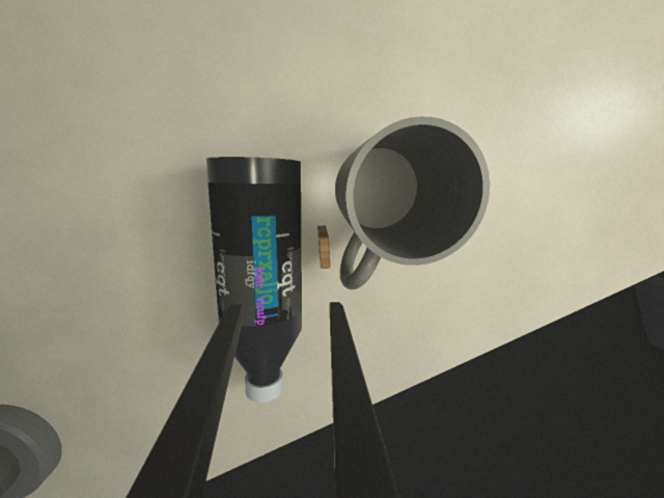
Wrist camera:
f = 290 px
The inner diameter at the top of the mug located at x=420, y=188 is 2.6 inches.
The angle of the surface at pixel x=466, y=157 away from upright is 0 deg.
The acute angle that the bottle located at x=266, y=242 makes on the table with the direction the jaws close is 88 deg.
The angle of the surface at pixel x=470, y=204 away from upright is 0 deg.
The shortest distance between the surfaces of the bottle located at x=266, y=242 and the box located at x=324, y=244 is 0.5 inches.
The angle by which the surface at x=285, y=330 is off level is 43 deg.
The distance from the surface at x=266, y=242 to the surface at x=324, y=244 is 1.5 inches.
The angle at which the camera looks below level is 76 deg.
